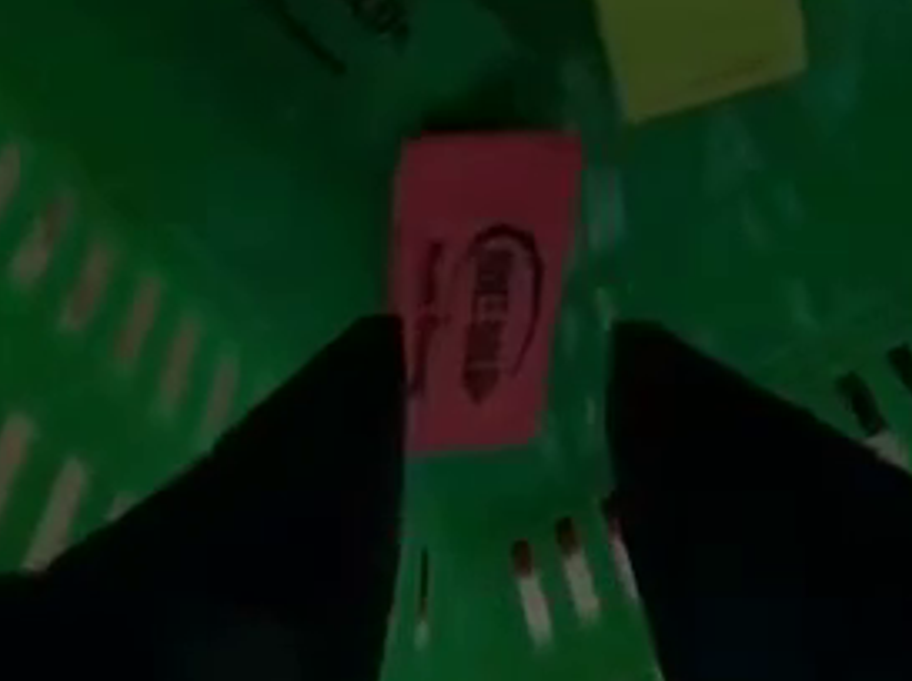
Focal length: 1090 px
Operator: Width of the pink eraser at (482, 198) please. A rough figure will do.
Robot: 2 cm
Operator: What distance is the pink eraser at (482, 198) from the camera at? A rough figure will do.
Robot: 12 cm
